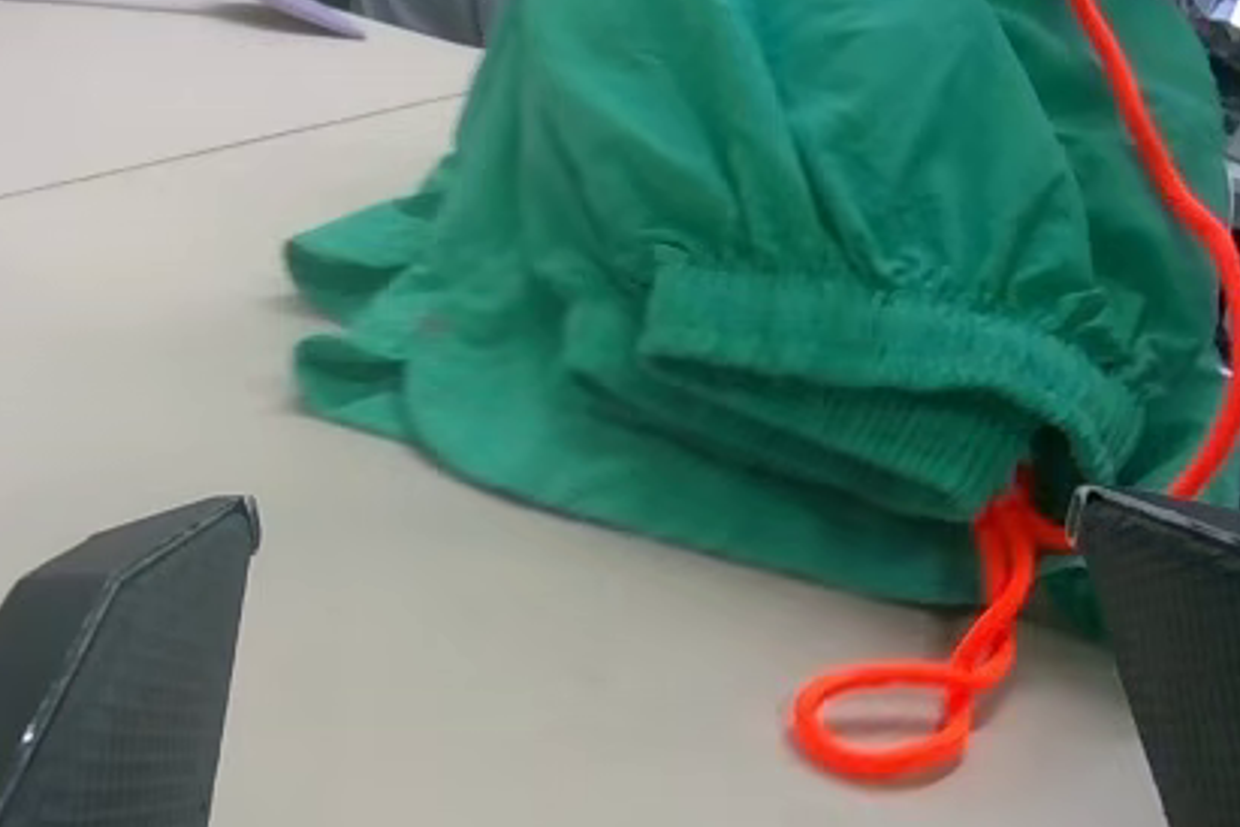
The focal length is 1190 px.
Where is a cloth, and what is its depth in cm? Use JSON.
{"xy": [791, 245], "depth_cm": 25.8}
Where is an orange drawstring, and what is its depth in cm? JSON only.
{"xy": [1012, 532], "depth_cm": 26.4}
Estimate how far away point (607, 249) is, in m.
0.277
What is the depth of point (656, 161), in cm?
26.5
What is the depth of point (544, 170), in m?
0.286
